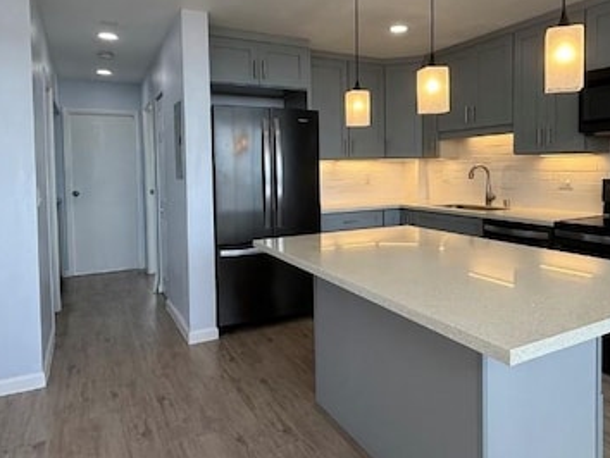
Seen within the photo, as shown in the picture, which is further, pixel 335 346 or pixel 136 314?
pixel 136 314

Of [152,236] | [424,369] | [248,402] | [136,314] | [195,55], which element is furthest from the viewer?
[152,236]

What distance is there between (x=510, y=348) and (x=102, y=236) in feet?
19.4

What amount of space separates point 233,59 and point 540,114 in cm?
255

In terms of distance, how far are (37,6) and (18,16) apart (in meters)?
0.49

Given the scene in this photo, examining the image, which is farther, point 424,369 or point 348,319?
point 348,319

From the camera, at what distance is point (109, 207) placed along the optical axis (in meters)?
6.14

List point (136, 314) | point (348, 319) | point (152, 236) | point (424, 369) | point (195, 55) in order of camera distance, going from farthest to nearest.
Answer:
point (152, 236) > point (136, 314) > point (195, 55) > point (348, 319) > point (424, 369)

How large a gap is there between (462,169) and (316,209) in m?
1.74

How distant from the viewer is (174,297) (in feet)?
14.2

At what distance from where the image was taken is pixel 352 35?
4.03 m

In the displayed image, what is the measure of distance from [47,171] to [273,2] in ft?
7.24

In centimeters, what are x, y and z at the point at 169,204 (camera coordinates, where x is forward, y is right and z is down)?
(445, -123, -26)

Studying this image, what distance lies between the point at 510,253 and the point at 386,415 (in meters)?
0.91

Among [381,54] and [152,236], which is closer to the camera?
[381,54]

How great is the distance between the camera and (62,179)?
227 inches

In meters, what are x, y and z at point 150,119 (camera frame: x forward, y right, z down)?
(5.67, -1.82, -1.34)

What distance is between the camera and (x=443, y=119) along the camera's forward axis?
15.0 feet

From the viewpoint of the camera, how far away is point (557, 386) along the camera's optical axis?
5.51 feet

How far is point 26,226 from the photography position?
2.95m

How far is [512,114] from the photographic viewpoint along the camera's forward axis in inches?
149

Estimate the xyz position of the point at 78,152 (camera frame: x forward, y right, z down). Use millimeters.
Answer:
(5872, -2719, -965)

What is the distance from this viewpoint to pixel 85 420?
2676mm
